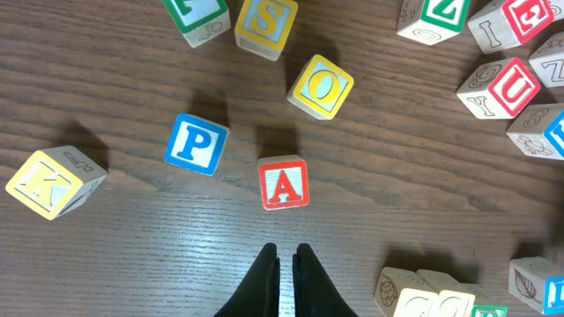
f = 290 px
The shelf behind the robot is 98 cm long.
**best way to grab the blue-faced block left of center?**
Pinch it by two opposite sides

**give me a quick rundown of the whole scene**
Small letter blocks with colored faces are scattered across a dark wood-grain surface. Several are spread out on the left and in the middle, while others sit closer together along the right side. Dark gripper tips poke in from the bottom edge.

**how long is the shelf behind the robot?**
98 cm

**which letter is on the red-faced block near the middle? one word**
A

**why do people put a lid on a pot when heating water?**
It traps heat so the water boils faster.

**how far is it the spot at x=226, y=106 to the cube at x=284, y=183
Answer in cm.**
6.7 cm

